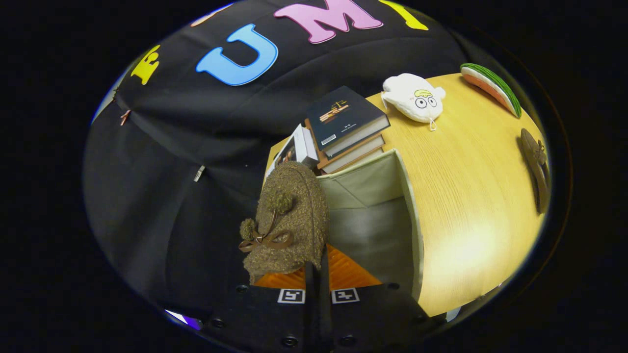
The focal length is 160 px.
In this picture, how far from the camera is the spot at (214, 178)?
Around 86.8 centimetres.

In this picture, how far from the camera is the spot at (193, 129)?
Around 62.9 centimetres.

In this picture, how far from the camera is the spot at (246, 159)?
Around 87.3 centimetres.

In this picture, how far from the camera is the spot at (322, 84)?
Around 56.0 centimetres.

